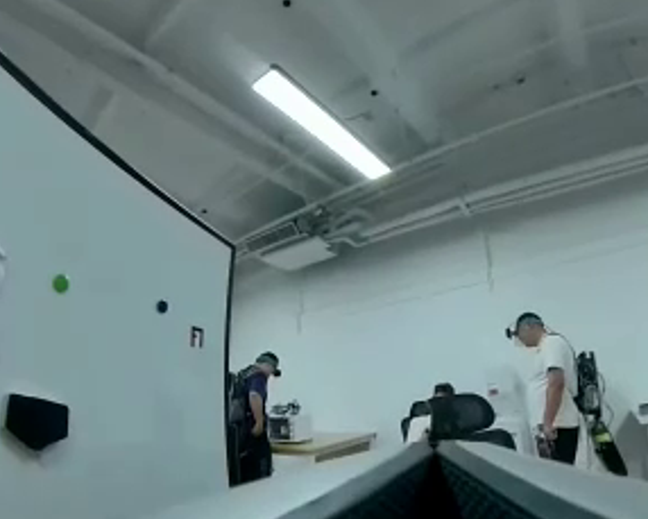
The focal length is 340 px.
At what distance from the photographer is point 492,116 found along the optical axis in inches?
97.75

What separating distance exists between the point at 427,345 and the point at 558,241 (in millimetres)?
1736

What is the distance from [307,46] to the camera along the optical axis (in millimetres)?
2222

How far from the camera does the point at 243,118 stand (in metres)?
2.817

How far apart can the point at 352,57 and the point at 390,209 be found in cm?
171.3

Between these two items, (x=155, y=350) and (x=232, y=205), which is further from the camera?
(x=232, y=205)

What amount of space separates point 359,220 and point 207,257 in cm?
283.9

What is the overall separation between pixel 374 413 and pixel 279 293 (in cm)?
213.3

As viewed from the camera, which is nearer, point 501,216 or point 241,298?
point 501,216

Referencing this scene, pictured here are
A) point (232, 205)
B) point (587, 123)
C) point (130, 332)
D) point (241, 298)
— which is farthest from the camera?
point (241, 298)

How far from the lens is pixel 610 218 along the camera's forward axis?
2.482m

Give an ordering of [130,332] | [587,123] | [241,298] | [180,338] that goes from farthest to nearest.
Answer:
[241,298] → [587,123] → [180,338] → [130,332]

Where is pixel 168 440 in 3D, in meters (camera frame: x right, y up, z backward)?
(-0.380, -0.412, -0.753)

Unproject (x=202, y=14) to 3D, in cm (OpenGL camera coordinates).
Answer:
(-88.1, 158.9, -204.2)

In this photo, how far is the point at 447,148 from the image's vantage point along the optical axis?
2775 mm

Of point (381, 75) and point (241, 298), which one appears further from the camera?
point (241, 298)

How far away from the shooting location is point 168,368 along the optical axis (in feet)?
2.615

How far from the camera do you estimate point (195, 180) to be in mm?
3586

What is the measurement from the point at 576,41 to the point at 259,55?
2.255 meters

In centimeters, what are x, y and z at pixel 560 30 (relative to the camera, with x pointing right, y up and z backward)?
(149.6, 160.8, -168.6)

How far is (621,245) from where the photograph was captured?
7.751ft

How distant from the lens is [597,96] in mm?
1926

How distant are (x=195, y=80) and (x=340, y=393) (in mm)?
3406
